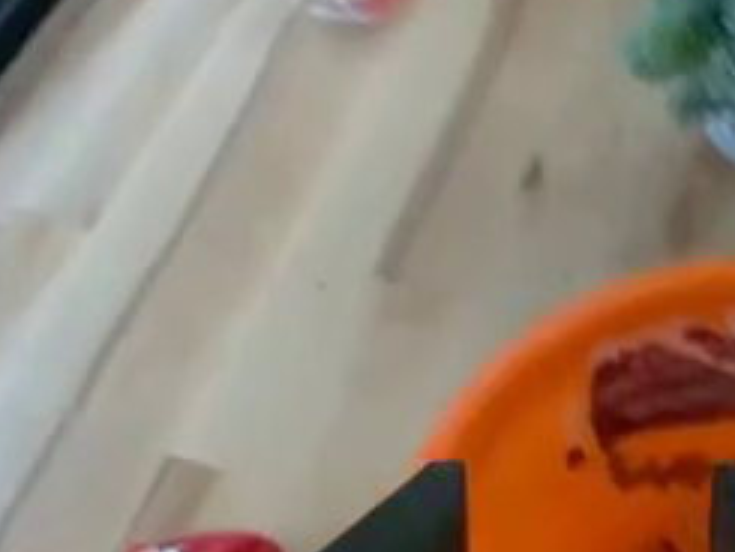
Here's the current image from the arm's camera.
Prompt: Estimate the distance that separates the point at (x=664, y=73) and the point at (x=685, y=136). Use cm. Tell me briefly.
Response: ~8.3 cm

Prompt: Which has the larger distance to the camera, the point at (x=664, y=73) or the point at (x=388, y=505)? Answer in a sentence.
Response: The point at (x=664, y=73) is farther.

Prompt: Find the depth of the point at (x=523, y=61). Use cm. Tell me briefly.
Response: Estimated at 45.2 cm.

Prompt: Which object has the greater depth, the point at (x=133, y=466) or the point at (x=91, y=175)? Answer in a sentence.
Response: The point at (x=91, y=175) is further.

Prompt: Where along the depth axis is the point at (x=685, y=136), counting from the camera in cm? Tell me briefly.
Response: Somewhere near 40.9 cm.

